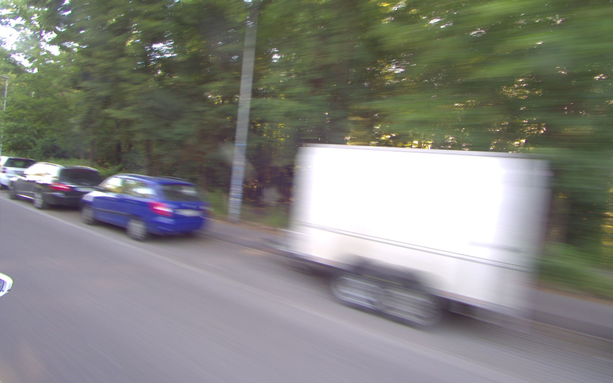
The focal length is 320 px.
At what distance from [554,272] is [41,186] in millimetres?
14878

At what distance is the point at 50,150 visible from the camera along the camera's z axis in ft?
82.9

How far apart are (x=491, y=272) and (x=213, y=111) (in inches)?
433

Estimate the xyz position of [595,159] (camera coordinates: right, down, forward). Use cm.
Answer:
(508, -69, 556)

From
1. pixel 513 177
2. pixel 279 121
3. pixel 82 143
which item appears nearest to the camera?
pixel 513 177

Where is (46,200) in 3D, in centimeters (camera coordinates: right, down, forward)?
(-837, 1, 1009)

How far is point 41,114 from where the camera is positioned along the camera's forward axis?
18646 millimetres

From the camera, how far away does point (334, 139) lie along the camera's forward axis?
9.91 metres

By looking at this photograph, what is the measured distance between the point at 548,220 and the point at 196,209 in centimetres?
828

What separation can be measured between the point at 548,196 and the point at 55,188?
13.2m

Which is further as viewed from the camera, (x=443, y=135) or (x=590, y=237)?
(x=590, y=237)

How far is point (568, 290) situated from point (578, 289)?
22 cm

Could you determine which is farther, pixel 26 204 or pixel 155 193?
pixel 26 204

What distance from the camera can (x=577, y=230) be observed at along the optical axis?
11252 mm

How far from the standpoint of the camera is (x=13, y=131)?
2739cm

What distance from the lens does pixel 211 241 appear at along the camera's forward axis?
8371mm

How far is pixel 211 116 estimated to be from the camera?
11.6 metres

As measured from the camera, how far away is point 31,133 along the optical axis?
27.5 meters

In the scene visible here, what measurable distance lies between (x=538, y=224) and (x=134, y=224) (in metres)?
9.49

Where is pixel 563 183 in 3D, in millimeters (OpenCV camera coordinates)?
(4634, -294, 5710)

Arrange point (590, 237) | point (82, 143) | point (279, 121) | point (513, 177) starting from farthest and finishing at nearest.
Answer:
point (82, 143) > point (590, 237) > point (279, 121) > point (513, 177)

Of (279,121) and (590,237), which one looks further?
(590,237)

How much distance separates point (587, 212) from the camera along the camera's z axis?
439 inches
